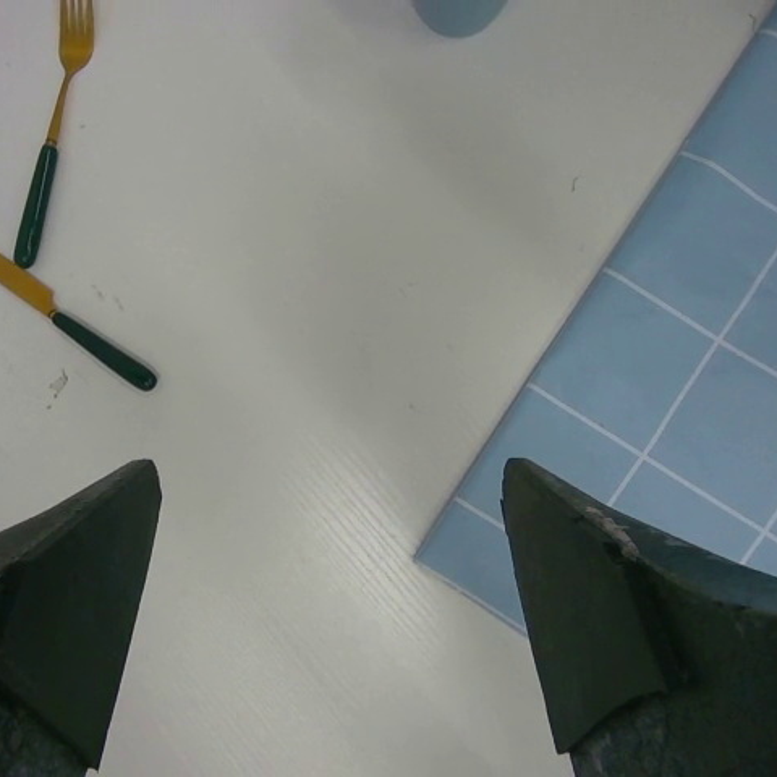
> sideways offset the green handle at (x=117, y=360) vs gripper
Left: 139 millimeters.
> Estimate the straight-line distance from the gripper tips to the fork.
401 millimeters.
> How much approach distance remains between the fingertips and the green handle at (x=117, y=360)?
196 millimeters.
